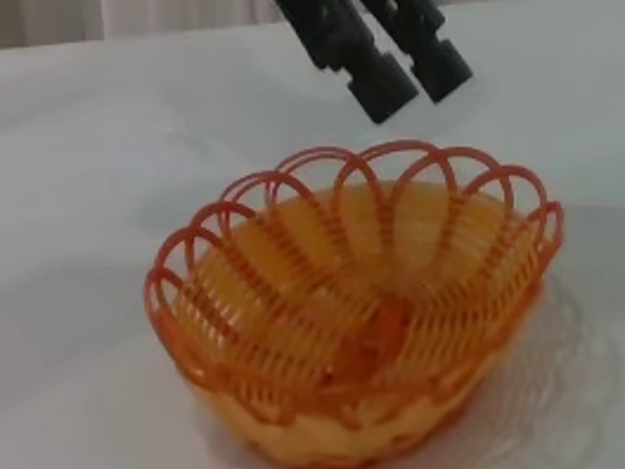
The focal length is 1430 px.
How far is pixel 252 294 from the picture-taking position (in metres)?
0.500

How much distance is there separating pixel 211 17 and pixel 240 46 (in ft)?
3.623

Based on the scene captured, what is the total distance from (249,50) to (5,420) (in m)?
0.391

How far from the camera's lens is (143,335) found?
526 millimetres

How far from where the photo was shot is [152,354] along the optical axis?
51.3cm

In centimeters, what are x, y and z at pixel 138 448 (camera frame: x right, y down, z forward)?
(-5.5, 6.8, 45.7)

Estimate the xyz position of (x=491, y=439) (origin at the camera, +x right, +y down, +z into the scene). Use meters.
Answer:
(0.057, 0.065, 0.451)

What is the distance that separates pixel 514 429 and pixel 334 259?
9.8cm

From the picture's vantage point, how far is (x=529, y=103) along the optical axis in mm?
733

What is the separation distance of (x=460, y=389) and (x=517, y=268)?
63 millimetres

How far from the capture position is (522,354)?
500 mm

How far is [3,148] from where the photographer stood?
0.701m

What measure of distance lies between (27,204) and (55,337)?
124 mm

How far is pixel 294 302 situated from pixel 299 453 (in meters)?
0.085

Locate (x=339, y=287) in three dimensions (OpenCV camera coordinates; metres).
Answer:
(0.010, 0.019, 0.508)

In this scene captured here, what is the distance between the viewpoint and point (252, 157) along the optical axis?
67.9 centimetres

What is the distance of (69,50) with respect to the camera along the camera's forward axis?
831 millimetres

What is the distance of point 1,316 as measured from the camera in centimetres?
54.5
